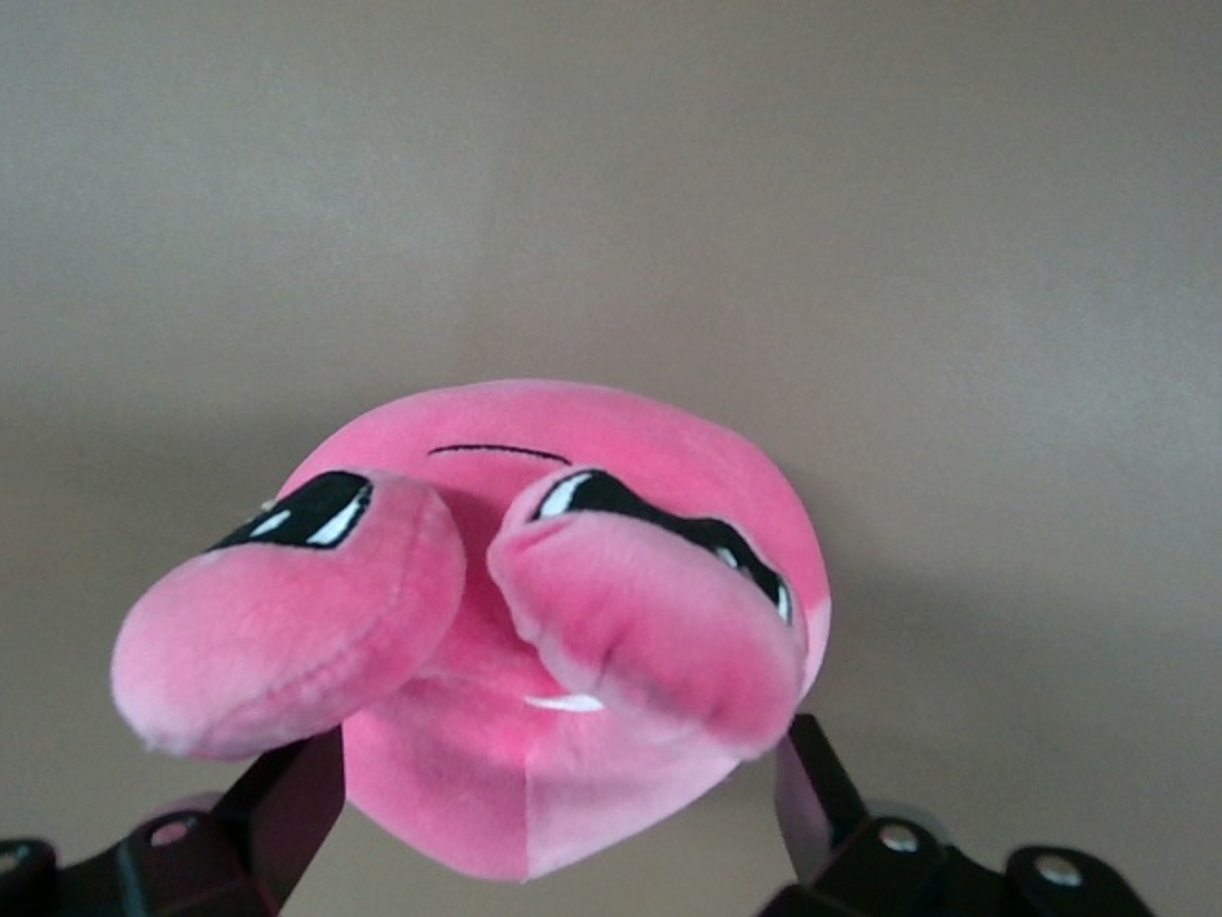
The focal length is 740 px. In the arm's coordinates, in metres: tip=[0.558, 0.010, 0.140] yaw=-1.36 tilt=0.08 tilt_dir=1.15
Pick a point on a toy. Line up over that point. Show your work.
Toy: at (545, 591)
Spot straight below the gripper: (567, 730)
Error right in the picture ≈ 0.002 m
Error up in the picture ≈ 0.043 m
Picture right, in the arm's axes = (cos(yaw), sin(yaw)) = (cos(-1.36), sin(-1.36)) = (0.209, -0.978)
Picture up, in the arm's axes = (-sin(yaw), cos(yaw)) = (0.978, 0.209)
Move = error right * picture right + error up * picture up = 0.002 * (0.209, -0.978) + 0.043 * (0.978, 0.209) = (0.042, 0.007) m
Goal = tip + move = (0.558, 0.010) + (0.042, 0.007) = (0.600, 0.017) m
Length of the move = sqrt(0.042^2 + 0.007^2) = 0.043 m
Lined up to begin with (within 0.02 m)? 0.043 >= 0.02, so no
